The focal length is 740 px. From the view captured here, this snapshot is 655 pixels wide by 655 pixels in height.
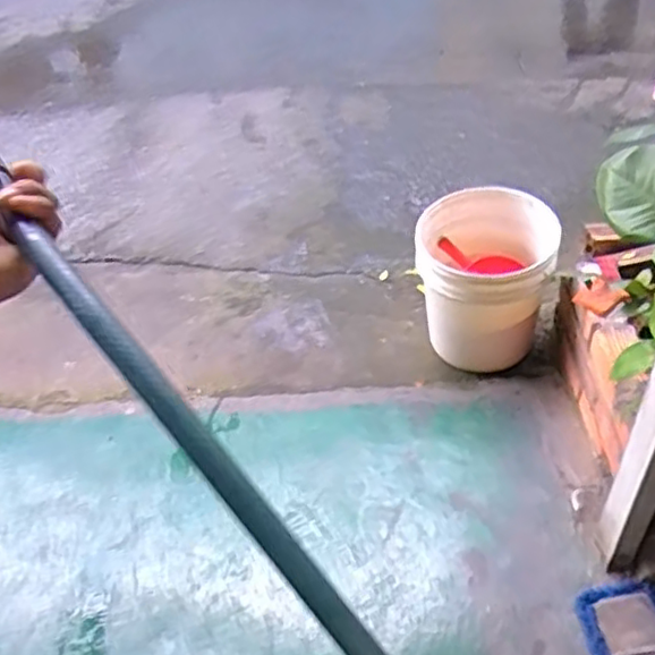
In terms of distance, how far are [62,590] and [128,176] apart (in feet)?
5.063

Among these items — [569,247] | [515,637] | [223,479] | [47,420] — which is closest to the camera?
[223,479]

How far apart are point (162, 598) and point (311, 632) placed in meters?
0.292

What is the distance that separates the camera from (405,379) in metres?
1.828

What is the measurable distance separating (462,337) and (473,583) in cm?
58.7

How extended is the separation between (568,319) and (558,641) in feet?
2.404

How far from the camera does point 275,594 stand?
1.406 meters

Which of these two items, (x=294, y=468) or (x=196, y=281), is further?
(x=196, y=281)

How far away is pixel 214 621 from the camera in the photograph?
53.57 inches

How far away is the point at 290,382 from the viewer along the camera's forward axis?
75.44 inches

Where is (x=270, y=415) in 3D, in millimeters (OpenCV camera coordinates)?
(-140, 214, 1802)

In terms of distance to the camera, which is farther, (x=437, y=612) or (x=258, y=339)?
(x=258, y=339)

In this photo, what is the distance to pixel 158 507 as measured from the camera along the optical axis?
160.3 centimetres

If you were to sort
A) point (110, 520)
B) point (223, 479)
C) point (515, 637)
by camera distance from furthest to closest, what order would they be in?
1. point (110, 520)
2. point (515, 637)
3. point (223, 479)

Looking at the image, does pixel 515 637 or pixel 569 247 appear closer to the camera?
pixel 515 637

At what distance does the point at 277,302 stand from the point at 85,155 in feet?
3.500

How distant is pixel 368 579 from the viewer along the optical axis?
1387mm

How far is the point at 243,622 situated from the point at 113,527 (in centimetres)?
36.7

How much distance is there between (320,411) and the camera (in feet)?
5.822

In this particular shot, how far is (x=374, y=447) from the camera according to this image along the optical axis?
164.6 cm

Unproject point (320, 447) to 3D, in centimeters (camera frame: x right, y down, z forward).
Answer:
(-1.7, 27.3, 168.8)

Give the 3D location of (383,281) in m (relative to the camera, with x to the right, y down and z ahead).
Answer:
(0.157, -0.129, 2.079)

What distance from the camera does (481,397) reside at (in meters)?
1.707
